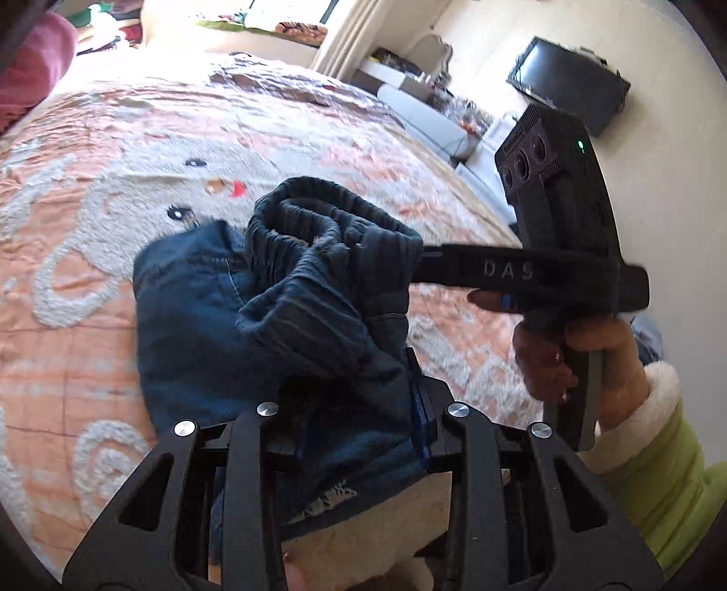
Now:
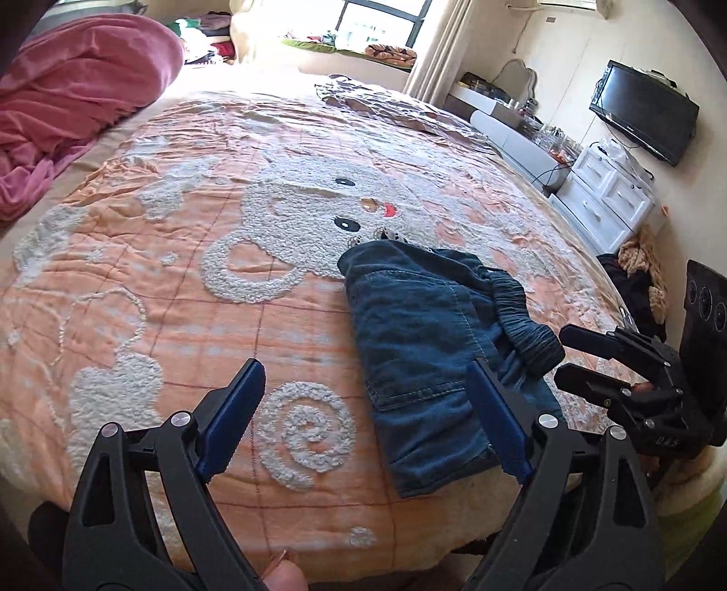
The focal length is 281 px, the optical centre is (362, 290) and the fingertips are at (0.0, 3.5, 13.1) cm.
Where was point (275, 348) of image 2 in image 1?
[82, 380]
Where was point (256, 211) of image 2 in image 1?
[91, 213]
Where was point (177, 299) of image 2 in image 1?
[12, 331]
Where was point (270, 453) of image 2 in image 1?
[89, 503]
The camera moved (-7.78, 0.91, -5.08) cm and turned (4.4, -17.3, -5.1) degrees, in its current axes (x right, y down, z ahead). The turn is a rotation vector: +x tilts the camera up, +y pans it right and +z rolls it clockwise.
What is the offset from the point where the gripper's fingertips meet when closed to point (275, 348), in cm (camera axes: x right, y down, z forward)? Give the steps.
In image 1: (82, 380)
Lens distortion: too large to triangulate
Estimated depth ≈ 19.3 cm
Right of the camera ≈ -6.3 cm
Down from the camera ≈ 4.2 cm
From the fingertips = (right, down, depth) - fingertips = (-6.3, 4.2, 19.3) - (0.0, 3.5, 13.1) = (-6.3, 0.7, 6.2) cm
Between the fingers? no
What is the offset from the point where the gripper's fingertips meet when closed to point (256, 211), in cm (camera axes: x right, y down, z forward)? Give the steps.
In image 1: (91, 213)
Lens distortion: too large to triangulate
Estimated depth ≈ 29.8 cm
Right of the camera ≈ -12.2 cm
Down from the camera ≈ -9.1 cm
From the fingertips = (right, down, depth) - fingertips = (-12.2, -9.1, 29.8) - (0.0, 3.5, 13.1) = (-12.2, -12.6, 16.7) cm
Between the fingers? no
